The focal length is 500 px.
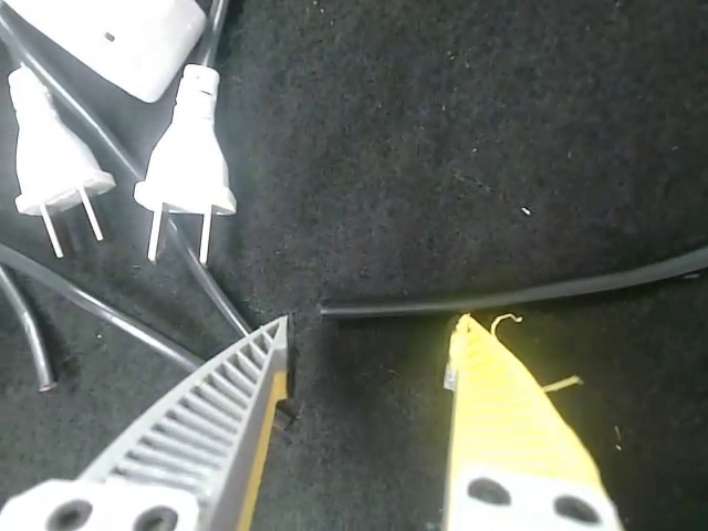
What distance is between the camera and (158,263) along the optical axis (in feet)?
0.463

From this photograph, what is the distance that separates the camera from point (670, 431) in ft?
0.379

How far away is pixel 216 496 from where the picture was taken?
7.3cm

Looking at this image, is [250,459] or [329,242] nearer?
[250,459]

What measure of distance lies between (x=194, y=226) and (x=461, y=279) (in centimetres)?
7.3

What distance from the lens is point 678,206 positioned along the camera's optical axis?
11.8cm

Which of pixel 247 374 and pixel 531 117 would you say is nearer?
pixel 247 374

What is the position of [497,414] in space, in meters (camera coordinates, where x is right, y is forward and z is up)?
(0.027, 0.089, -0.027)

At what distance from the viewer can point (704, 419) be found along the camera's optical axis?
11.4 centimetres

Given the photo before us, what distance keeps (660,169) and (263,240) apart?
0.099 m

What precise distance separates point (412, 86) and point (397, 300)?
0.181 ft

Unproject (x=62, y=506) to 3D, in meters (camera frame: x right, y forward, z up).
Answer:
(-0.038, 0.069, -0.034)

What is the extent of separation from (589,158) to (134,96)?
12.1cm

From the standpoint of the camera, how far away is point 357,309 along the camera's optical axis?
0.130 m

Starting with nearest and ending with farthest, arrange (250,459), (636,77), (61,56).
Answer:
(250,459) < (636,77) < (61,56)

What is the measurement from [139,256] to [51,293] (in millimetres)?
32

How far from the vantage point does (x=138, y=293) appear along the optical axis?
0.468ft

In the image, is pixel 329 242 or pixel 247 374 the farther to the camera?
pixel 329 242

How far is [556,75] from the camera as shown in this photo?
12.4 centimetres

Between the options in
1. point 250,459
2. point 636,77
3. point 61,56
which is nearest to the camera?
point 250,459

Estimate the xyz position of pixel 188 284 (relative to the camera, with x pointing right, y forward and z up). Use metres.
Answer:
(-0.042, 0.139, -0.007)

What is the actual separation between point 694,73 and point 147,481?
5.59 inches

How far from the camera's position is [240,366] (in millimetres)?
106
